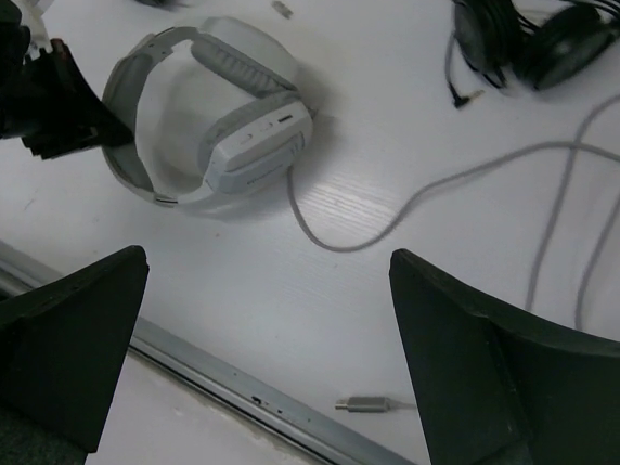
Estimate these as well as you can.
[request] Does going left move the gripper away from the earcup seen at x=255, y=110?
[reply] no
[request] Determine whether the gripper fingers lie to the left or right of the small black headset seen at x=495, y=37 in image coordinates.
[reply] left
[request] In the image, to move the small black headset to the earcup, is the direction down or up?
[reply] down
